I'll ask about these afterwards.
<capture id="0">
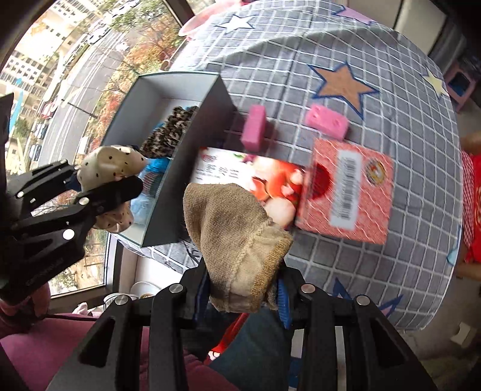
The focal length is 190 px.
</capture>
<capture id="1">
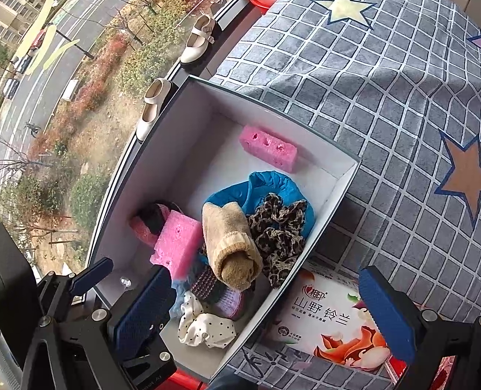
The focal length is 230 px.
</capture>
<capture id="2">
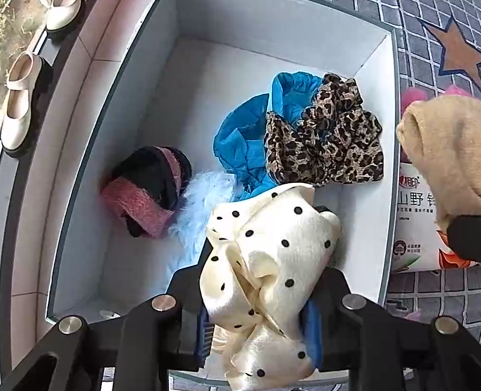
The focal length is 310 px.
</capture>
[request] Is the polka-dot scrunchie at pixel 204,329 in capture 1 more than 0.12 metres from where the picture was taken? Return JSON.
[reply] {"estimate": true}
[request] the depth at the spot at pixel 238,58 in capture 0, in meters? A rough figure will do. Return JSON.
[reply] {"estimate_m": 0.31}
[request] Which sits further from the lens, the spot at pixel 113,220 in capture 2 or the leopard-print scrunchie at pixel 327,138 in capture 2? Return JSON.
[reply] {"estimate": "spot at pixel 113,220 in capture 2"}
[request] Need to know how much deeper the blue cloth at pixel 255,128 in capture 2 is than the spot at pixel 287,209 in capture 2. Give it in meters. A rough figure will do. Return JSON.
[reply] {"estimate_m": 0.16}
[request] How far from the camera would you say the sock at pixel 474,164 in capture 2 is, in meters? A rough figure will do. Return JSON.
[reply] {"estimate_m": 0.08}
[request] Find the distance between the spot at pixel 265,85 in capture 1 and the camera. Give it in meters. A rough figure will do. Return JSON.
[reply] {"estimate_m": 0.28}
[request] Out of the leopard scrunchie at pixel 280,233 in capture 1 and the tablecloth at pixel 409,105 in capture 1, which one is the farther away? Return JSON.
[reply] {"estimate": "tablecloth"}
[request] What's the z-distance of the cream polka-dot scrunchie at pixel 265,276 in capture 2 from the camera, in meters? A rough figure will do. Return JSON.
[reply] {"estimate_m": 0.08}
